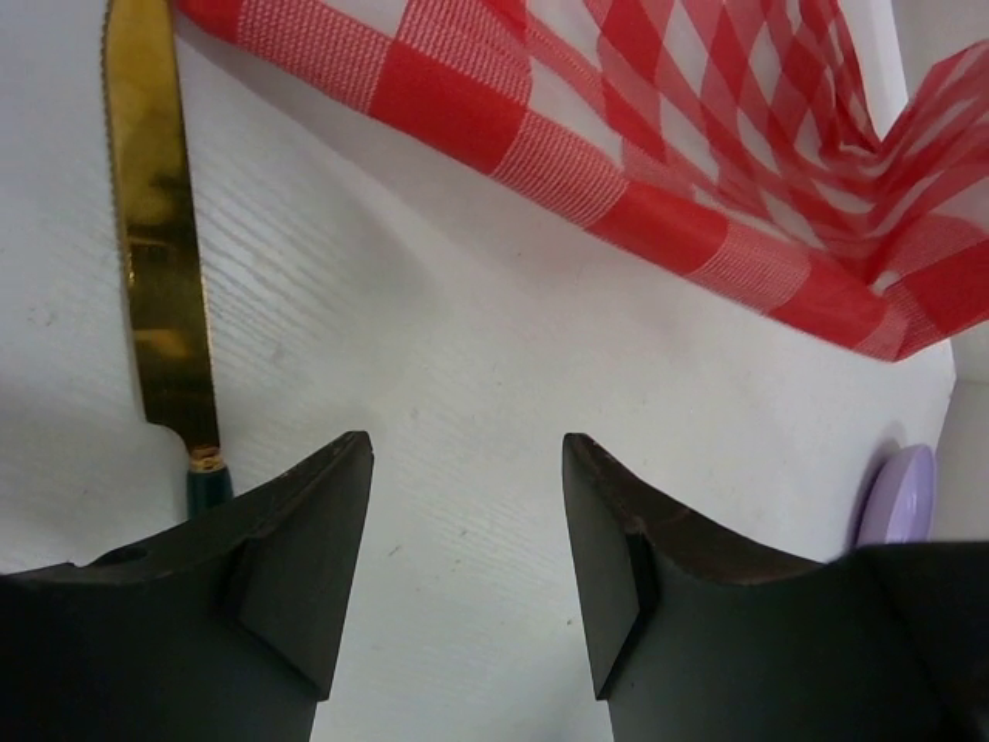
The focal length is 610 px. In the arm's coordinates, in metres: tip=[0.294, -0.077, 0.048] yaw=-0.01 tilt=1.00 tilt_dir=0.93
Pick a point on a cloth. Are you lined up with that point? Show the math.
Cloth: at (699, 132)
Where the gripper would land if lowered vertically: (377, 418)
Error right in the image ≈ 0.143 m
Error up in the image ≈ 0.102 m
Image right, in the arm's axes = (cos(yaw), sin(yaw)) = (cos(-0.01), sin(-0.01)) = (1.000, -0.010)
Image up, in the arm's axes = (-sin(yaw), cos(yaw)) = (0.010, 1.000)
Move = error right × image right + error up × image up = 0.143 × (1.000, -0.010) + 0.102 × (0.010, 1.000) = (0.144, 0.101) m
Target = tip + move = (0.294, -0.077) + (0.144, 0.101) = (0.438, 0.024) m
Distance to move = √(0.144² + 0.101²) = 0.176 m
Lined up (within 0.02 m)? 0.176 ≥ 0.02, so no
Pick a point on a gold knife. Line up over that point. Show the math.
Gold knife: at (152, 186)
Where the gripper would land if lowered vertically: (377, 418)
Error right in the image ≈ -0.059 m
Error up in the image ≈ 0.061 m
Image right, in the arm's axes = (cos(yaw), sin(yaw)) = (cos(-0.01), sin(-0.01)) = (1.000, -0.010)
Image up, in the arm's axes = (-sin(yaw), cos(yaw)) = (0.010, 1.000)
Move = error right × image right + error up × image up = -0.059 × (1.000, -0.010) + 0.061 × (0.010, 1.000) = (-0.058, 0.062) m
Target = tip + move = (0.294, -0.077) + (-0.058, 0.062) = (0.236, -0.015) m
Distance to move = √((-0.058)² + 0.062²) = 0.085 m
Lined up before moving (within 0.02 m)? 0.085 ≥ 0.02, so no
